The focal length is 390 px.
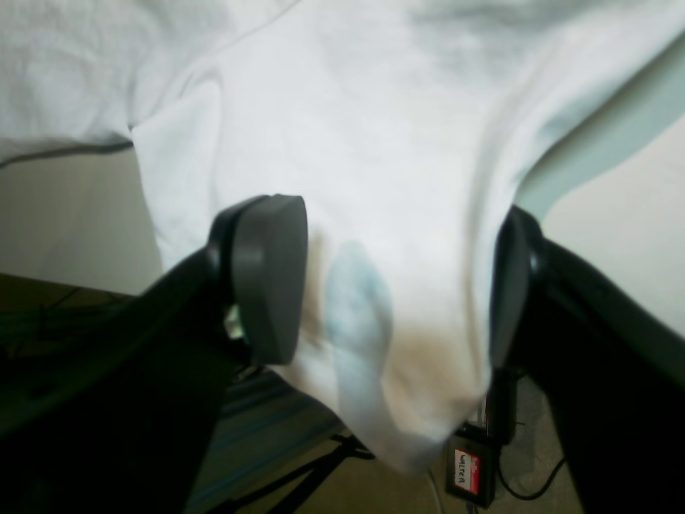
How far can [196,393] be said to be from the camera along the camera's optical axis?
0.260ft

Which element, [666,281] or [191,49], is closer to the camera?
[666,281]

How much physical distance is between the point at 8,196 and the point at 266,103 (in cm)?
26.7

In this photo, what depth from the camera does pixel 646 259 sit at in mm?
88

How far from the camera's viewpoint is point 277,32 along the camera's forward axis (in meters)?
0.156

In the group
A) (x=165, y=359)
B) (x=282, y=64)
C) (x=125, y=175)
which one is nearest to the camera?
(x=165, y=359)

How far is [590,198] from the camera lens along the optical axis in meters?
0.095

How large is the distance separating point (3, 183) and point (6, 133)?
0.139 ft

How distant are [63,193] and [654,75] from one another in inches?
12.26

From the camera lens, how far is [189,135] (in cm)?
17.8

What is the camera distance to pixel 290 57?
0.501 feet

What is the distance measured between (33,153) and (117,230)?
0.110 metres

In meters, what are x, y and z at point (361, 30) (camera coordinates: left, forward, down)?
(-0.007, 0.133, -0.077)

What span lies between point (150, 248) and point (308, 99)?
4.80 inches

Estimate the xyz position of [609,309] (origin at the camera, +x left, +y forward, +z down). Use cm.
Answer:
(-4.6, 6.2, 0.9)

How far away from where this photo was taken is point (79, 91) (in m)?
0.240

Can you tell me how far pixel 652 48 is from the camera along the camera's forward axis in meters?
0.084

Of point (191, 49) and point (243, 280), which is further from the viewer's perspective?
point (191, 49)

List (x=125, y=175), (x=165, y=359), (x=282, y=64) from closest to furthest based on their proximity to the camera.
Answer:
(x=165, y=359), (x=282, y=64), (x=125, y=175)

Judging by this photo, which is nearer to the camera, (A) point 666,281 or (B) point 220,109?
(A) point 666,281

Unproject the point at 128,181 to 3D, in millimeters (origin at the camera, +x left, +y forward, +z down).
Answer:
(115, 226, -41)

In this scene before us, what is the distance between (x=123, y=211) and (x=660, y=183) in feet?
0.796

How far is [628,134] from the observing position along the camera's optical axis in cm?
9.0
